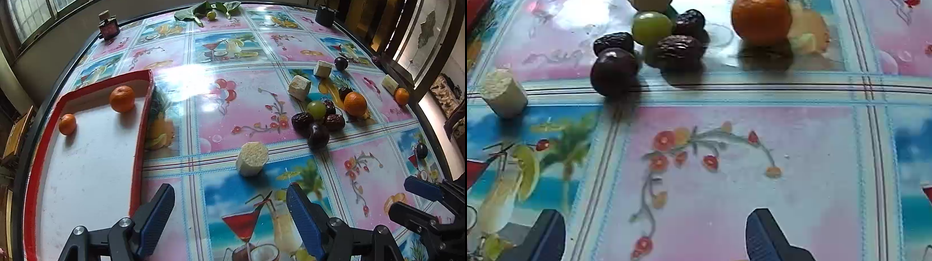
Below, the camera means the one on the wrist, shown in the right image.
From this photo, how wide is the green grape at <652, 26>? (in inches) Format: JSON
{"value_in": 1.1}
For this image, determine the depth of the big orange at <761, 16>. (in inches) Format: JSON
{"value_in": 7.2}
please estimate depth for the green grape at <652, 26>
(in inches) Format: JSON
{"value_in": 8.5}
